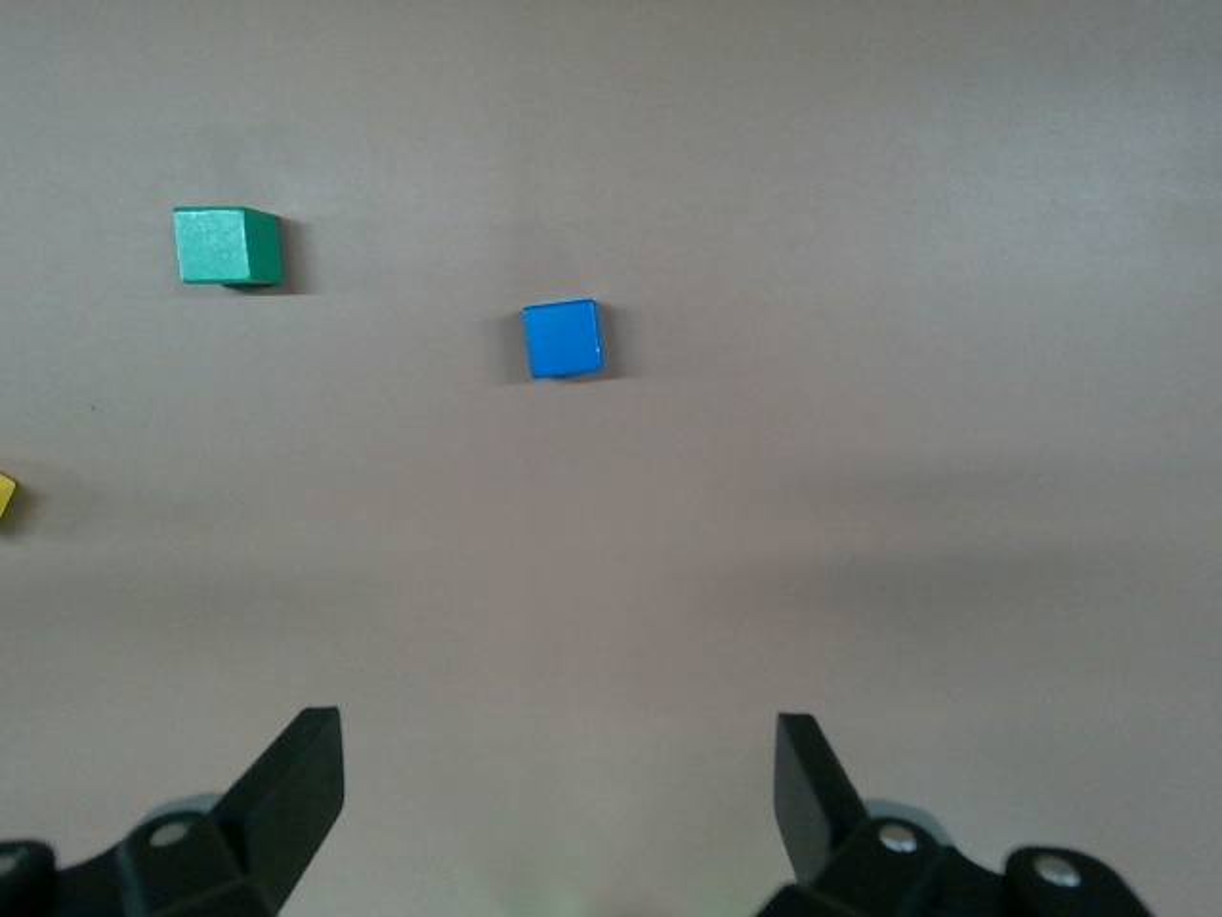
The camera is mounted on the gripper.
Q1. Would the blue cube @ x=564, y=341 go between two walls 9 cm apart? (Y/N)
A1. Y

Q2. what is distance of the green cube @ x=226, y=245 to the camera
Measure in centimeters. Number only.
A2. 49.4

